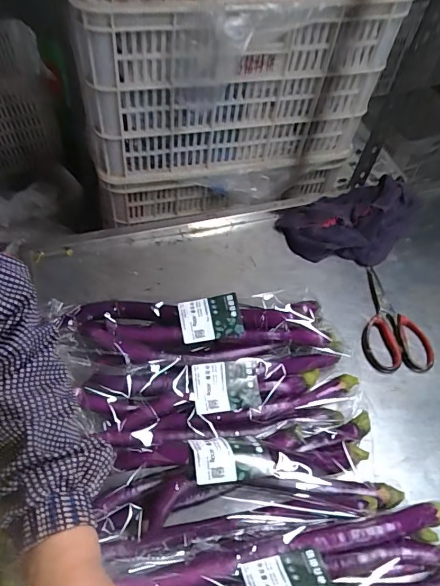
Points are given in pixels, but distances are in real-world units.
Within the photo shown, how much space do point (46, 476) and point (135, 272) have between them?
0.44m

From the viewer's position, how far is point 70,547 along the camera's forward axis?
25.4cm

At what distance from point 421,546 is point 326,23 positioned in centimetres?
82.9

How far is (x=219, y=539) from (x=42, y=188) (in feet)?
4.21

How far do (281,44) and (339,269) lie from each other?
1.378 feet

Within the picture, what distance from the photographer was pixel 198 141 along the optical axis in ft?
3.05

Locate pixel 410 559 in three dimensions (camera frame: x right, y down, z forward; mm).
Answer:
(199, 279, 427)

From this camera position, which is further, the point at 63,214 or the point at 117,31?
the point at 63,214

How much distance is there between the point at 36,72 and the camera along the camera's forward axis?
4.746 ft

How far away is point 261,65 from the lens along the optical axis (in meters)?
0.85

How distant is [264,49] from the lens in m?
0.81

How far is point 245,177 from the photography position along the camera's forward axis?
3.263 feet

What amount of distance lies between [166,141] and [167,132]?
22mm

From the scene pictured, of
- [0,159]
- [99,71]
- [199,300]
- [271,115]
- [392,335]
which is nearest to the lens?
[199,300]

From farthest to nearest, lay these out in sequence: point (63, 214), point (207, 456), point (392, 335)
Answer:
point (63, 214), point (392, 335), point (207, 456)

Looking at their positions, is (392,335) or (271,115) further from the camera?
(271,115)

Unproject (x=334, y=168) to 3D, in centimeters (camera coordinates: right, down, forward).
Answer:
(28.5, -30.8, 111.0)

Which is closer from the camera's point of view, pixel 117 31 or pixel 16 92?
pixel 117 31

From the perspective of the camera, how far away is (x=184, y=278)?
2.272 feet

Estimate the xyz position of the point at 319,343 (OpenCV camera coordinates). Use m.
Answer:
(0.132, 0.070, 0.571)

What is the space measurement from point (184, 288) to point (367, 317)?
0.29 m

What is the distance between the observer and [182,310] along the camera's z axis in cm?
57.1

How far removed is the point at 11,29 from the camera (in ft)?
5.04
